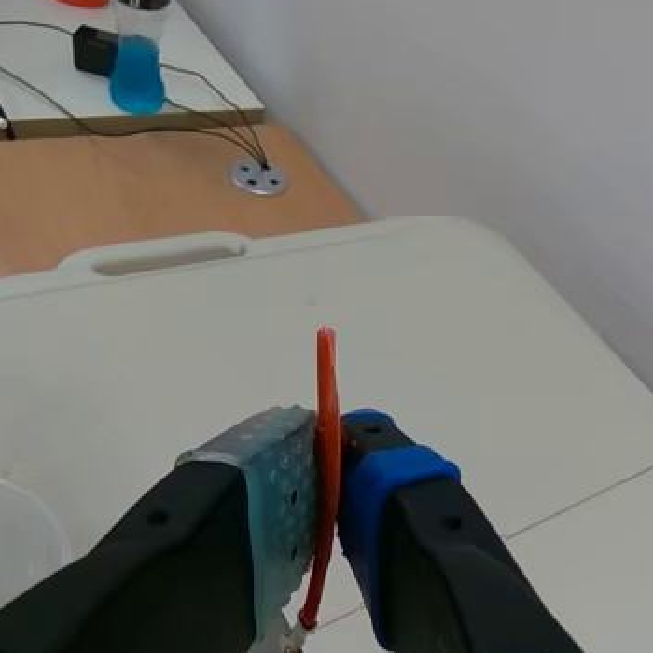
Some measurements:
(1) After spinning the image a half circle, would the handle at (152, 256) lie right or left of centre?
Solution: right
(2) To slide the bottle at (138, 6) to the horizontal centre of the photo, which way should it move, left or right?
Solution: right
(3) If a sonar at the camera pinged, whose echo would come back last, the blue solution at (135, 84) or the handle?
Solution: the blue solution
(4) Scanning upward from the bottom edge of the image, which of the handle or the blue solution do you hit last?
Solution: the blue solution
(5) Suppose the handle gets flicked horizontally so it crosses the whole picture before leaving. Does it go right or left?
Solution: right
